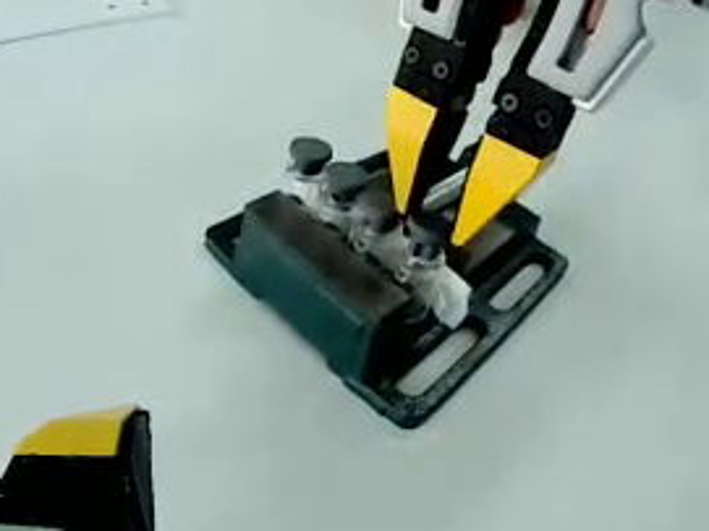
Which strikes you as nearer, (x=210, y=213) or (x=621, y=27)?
(x=621, y=27)

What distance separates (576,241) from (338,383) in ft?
0.606

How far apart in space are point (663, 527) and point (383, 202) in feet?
0.594

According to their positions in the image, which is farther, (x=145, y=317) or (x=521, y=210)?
(x=521, y=210)

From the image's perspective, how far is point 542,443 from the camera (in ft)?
0.709

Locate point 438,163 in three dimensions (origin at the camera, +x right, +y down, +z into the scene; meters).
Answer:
(0.030, -0.036, 0.194)

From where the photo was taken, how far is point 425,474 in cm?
19.9

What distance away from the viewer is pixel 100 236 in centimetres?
25.5

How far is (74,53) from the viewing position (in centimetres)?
37.8

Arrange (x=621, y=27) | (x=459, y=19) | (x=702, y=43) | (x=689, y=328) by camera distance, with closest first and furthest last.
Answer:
(x=621, y=27) → (x=459, y=19) → (x=689, y=328) → (x=702, y=43)

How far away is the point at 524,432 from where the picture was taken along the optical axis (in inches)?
8.65

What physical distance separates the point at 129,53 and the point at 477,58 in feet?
1.069

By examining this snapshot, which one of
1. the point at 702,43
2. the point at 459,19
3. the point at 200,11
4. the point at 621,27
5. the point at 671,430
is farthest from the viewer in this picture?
the point at 702,43

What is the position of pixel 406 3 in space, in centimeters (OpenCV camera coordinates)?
(1.6, -8.6, 16.9)

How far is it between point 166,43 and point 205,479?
0.361 m

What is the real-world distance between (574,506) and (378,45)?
43.2 cm

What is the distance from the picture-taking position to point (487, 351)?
0.243m

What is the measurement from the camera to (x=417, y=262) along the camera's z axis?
0.208 m

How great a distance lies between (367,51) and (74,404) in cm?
39.7

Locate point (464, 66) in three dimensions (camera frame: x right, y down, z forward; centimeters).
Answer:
(3.5, -6.5, 17.0)

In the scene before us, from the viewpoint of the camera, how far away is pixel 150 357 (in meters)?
0.215

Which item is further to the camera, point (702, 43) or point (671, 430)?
point (702, 43)

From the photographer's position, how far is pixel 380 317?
199 mm
